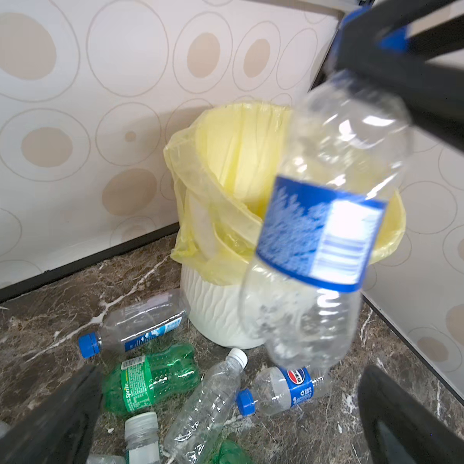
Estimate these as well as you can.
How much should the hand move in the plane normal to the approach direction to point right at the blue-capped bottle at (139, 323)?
Left: 5.3 inches and down: 8.0 inches
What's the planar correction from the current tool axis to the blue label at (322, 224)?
Right: 1.6 inches and up: 1.6 inches
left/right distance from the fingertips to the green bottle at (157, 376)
Left: 3.7 inches
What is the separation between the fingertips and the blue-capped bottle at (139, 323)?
13.3 inches
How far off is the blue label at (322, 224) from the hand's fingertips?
2.7 inches
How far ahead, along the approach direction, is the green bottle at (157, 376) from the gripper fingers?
6.7 inches
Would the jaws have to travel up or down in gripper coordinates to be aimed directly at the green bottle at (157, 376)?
Down
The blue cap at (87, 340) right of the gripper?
No
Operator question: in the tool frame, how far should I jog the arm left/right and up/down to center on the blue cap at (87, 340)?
Left: 7.8 inches and down: 8.1 inches
